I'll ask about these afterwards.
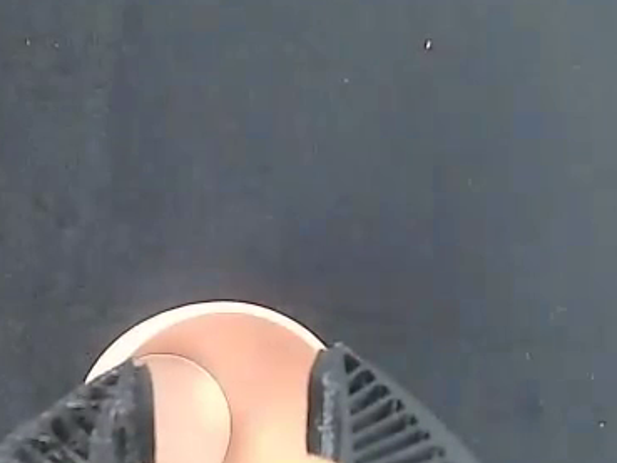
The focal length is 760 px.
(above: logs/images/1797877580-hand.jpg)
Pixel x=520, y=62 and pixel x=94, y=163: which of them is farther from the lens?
pixel x=520, y=62
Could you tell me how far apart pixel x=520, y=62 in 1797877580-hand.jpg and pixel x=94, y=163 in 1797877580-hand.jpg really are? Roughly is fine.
0.20 meters
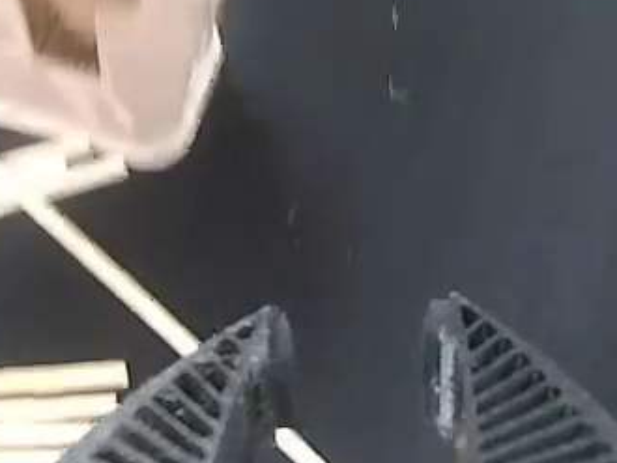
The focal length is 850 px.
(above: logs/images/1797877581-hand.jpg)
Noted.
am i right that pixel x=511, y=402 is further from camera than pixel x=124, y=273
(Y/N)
N
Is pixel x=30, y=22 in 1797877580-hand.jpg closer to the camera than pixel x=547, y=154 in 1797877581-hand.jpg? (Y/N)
Y
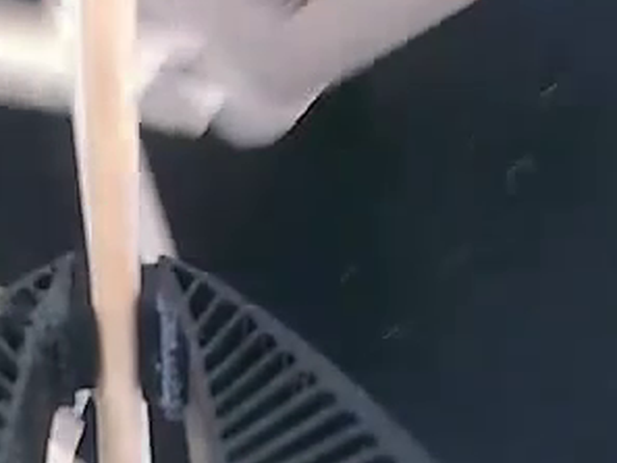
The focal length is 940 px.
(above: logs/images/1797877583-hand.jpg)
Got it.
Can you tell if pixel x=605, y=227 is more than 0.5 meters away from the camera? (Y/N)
N
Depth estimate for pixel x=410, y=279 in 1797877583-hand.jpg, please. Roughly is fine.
0.30 meters
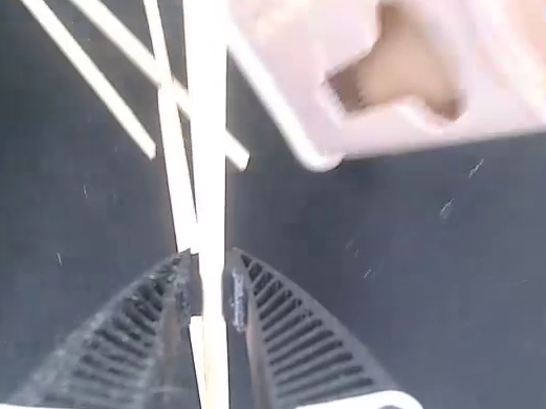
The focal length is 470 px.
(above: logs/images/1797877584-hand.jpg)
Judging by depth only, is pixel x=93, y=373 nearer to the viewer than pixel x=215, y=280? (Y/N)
Y
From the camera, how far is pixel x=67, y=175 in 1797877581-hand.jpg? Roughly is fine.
0.31 meters
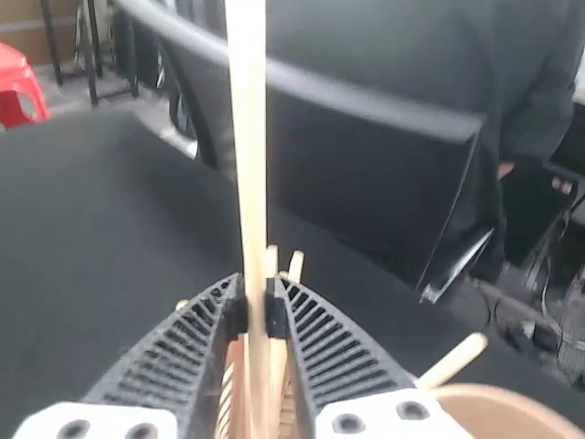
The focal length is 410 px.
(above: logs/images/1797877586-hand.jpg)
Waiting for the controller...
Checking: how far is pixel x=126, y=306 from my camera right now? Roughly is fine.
0.34 meters
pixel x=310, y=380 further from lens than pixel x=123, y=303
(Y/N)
N
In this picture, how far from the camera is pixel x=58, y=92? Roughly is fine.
1.85 meters
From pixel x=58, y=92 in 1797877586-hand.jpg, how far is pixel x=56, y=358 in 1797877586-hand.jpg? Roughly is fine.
1.88 meters
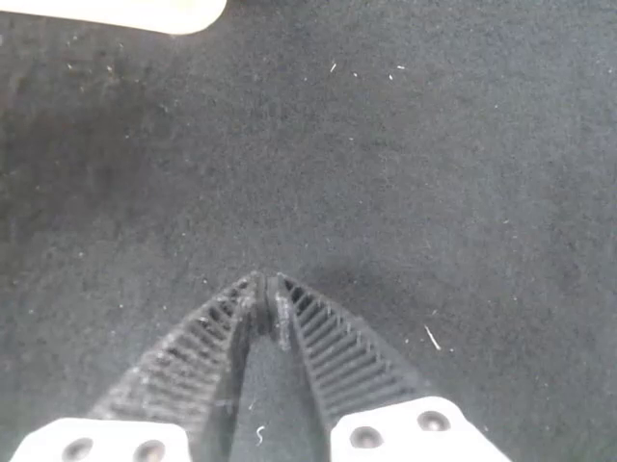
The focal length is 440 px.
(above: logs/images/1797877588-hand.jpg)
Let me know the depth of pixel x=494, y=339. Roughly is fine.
0.15 meters
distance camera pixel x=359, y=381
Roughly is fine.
0.09 meters
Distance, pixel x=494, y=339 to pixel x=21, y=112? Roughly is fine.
0.18 meters
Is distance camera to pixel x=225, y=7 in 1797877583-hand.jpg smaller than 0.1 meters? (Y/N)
N
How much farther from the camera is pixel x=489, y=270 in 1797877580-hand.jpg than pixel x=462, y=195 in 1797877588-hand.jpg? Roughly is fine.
0.19 meters
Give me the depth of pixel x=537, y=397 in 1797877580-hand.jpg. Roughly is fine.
0.35 meters
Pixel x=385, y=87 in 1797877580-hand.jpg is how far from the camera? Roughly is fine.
0.34 meters
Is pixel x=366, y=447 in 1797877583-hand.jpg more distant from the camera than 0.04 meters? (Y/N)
Y
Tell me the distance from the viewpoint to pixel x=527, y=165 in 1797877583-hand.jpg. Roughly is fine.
0.33 meters
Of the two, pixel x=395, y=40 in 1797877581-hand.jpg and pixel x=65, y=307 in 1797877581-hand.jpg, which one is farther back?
pixel x=395, y=40 in 1797877581-hand.jpg
